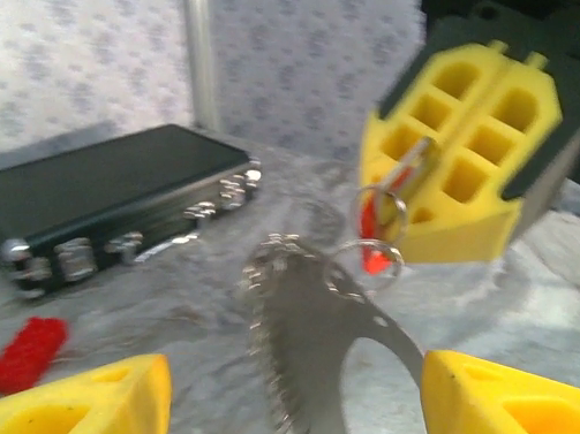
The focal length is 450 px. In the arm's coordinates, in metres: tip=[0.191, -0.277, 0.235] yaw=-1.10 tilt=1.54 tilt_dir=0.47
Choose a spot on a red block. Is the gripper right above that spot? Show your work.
Red block: at (16, 371)
Where the gripper would land: below the picture
Offset right in the picture ≈ -0.209 m
Offset up in the picture ≈ 0.176 m
Picture right, in the arm's axes = (cos(yaw), sin(yaw)) = (cos(-1.10), sin(-1.10)) = (0.454, -0.891)
Picture up, in the arm's axes = (-sin(yaw), cos(yaw)) = (0.891, 0.454)
Move = offset right × picture right + offset up × picture up = -0.209 × (0.454, -0.891) + 0.176 × (0.891, 0.454) = (0.062, 0.266) m
New position = tip + move = (0.191, -0.277) + (0.062, 0.266) = (0.253, -0.011) m
Distance to move = √(0.062² + 0.266²) = 0.273 m
Lined up (within 0.02 m)? 0.273 ≥ 0.02, so no
